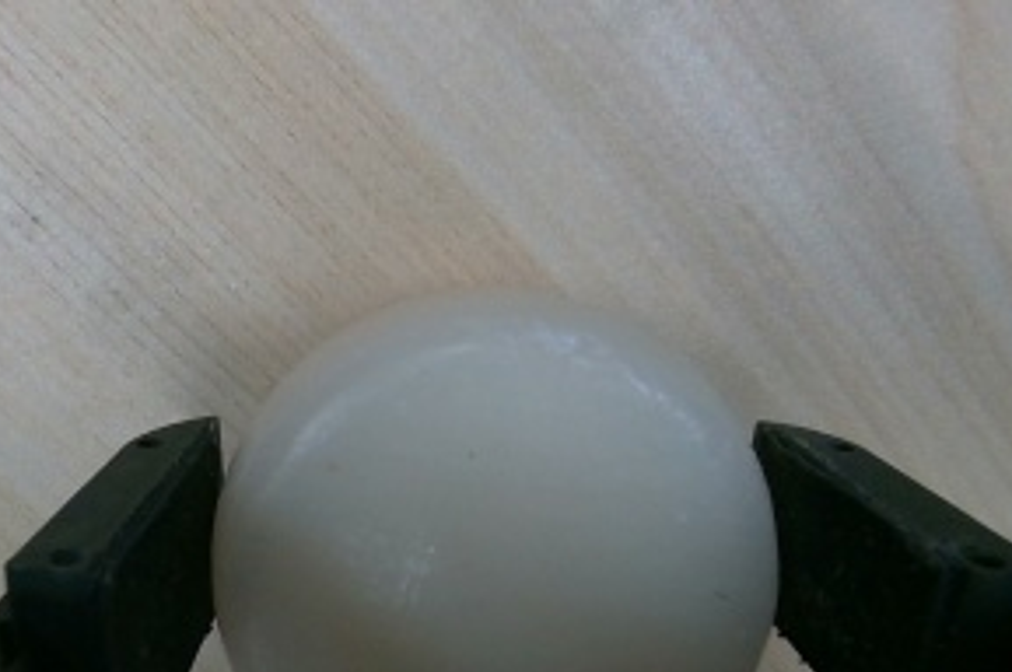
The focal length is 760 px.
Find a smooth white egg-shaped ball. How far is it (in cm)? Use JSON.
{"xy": [495, 533], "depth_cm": 7.2}
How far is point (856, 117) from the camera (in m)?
0.11
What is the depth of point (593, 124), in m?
0.11
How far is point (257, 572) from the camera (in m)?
0.08
